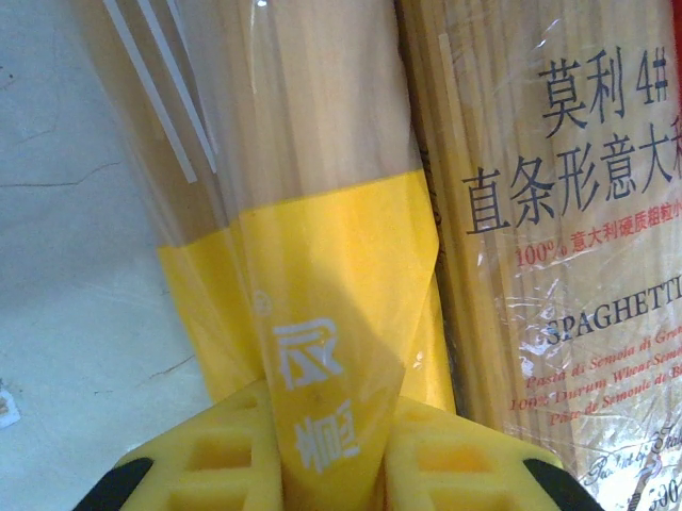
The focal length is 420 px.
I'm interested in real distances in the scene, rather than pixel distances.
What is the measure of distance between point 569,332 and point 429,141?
5.4 centimetres

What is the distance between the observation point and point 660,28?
0.091 m

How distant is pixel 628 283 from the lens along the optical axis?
9.6cm

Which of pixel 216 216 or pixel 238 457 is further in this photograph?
pixel 216 216

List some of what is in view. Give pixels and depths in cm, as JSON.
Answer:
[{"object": "loose yellow pack", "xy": [320, 319], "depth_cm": 6.2}]

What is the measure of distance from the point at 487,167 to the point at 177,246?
71mm

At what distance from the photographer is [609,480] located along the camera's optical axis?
0.343ft

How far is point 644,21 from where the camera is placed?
89 mm

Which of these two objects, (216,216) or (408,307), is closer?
(408,307)

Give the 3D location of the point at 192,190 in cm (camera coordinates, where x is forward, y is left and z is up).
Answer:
(9.6, 3.3, 1.5)

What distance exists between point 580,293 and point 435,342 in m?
0.034

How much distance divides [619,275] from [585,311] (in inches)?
0.45

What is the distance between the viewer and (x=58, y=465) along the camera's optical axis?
98mm

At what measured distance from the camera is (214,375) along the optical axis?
100mm

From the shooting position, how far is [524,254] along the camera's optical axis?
0.090 meters

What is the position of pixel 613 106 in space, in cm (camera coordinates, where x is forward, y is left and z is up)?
(8.8, -5.9, 3.2)

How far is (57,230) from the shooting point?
3.58 inches

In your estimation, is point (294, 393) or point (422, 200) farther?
point (422, 200)
